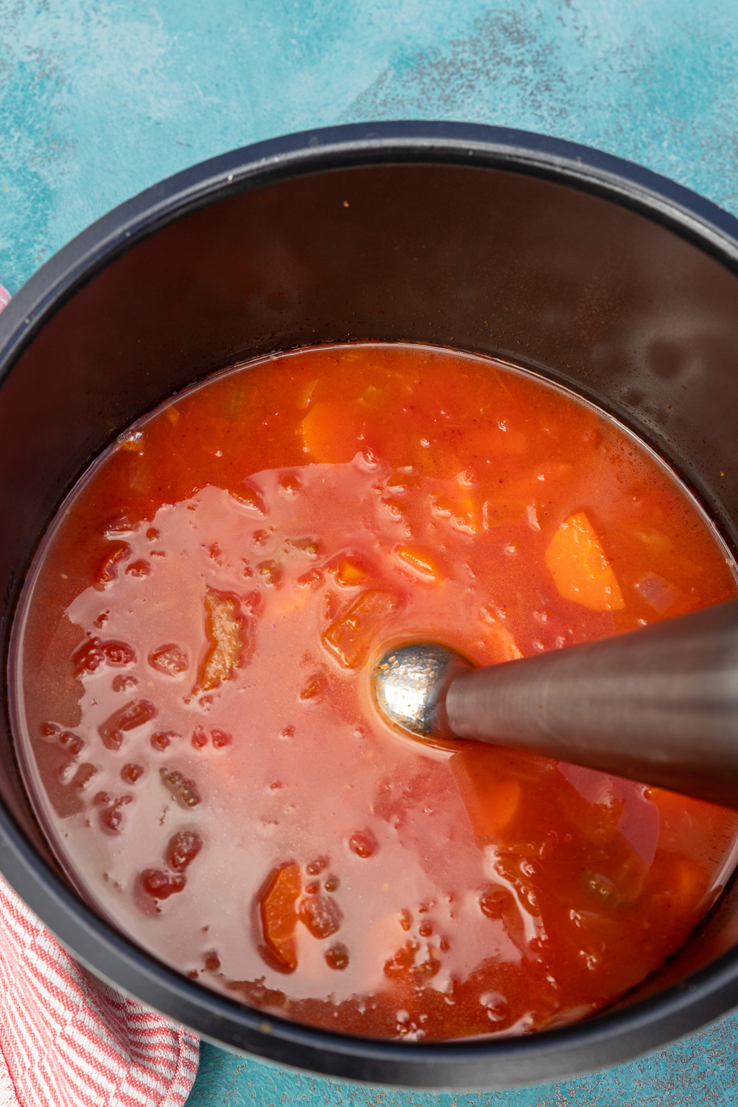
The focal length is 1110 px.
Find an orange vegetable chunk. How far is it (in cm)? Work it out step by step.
Position in the image: (282, 914)
Edge pixels: (282, 864), (282, 971)
Apparent size = 971 - 864 = 107 px
True size ~ 2.9 cm
Distance from the camera = focal length * true size / apparent size = 1110 * 2.9 / 107 = 30.1 cm
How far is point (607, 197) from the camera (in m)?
0.29
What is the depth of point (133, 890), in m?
0.30
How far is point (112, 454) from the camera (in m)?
0.35
